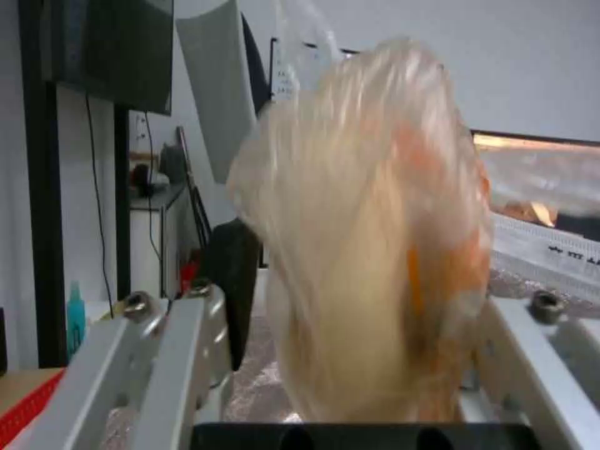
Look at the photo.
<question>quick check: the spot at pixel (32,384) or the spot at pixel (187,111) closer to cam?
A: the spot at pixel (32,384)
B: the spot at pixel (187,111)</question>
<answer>A</answer>
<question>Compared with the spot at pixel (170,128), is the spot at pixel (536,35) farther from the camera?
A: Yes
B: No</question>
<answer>A</answer>
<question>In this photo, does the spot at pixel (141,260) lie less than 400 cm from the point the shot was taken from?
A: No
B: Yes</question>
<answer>B</answer>
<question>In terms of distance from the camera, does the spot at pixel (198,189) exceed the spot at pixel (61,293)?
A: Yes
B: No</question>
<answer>A</answer>
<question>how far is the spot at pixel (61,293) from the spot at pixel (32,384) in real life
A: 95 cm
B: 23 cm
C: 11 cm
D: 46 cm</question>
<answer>B</answer>
